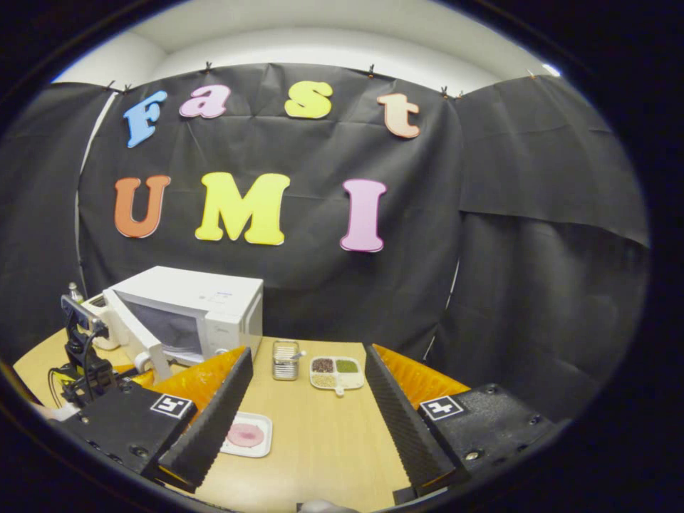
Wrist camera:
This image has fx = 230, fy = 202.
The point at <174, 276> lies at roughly 0.588 m from the camera.
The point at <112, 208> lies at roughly 0.552 m from the camera.
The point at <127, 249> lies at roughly 0.612 m from the camera.
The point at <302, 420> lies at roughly 0.386 m from the camera.
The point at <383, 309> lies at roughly 0.906 m from the camera.
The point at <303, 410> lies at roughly 0.418 m from the camera.
